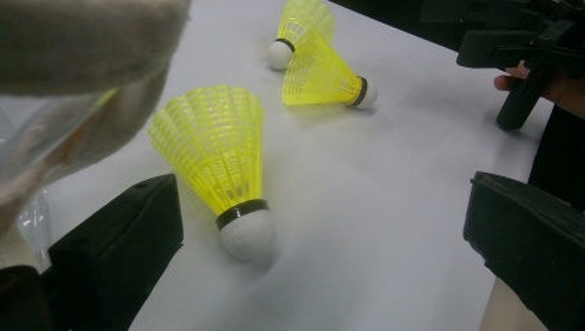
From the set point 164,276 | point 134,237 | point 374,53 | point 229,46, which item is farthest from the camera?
point 374,53

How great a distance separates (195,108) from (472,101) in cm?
31.8

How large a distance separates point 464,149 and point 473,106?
0.310ft

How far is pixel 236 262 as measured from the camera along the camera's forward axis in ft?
0.493

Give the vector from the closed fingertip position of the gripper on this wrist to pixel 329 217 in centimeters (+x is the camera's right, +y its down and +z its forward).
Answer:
(1.2, 2.4, 6.8)

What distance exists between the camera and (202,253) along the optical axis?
0.151 metres

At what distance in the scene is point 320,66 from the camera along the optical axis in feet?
0.757

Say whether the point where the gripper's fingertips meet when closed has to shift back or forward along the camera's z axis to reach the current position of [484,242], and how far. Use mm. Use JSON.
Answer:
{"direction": "back", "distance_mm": 32}

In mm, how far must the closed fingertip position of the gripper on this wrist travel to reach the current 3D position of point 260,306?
67

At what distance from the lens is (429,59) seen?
406 millimetres

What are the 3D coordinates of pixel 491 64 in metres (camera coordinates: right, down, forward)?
(0.137, -0.070, 0.204)

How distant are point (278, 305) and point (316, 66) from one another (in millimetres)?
170

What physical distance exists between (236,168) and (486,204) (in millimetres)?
104

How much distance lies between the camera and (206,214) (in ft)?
0.549

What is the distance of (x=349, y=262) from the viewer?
0.162m

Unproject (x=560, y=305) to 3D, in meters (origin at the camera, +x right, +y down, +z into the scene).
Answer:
(0.056, 0.029, 0.062)

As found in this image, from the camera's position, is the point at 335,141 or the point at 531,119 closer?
the point at 335,141

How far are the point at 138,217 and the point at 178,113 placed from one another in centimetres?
9.0

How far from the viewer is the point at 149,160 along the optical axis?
189 mm

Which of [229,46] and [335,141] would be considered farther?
[229,46]

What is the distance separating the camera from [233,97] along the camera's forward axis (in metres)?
0.153

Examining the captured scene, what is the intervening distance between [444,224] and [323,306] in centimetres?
10.5

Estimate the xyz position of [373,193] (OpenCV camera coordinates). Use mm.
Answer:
(55, 19, 203)

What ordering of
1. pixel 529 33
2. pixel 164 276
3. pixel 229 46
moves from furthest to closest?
pixel 229 46
pixel 529 33
pixel 164 276

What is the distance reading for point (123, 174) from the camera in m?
0.177

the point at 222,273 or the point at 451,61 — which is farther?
the point at 451,61

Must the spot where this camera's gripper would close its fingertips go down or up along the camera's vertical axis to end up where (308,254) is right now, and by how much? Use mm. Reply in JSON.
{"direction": "down", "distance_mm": 40}
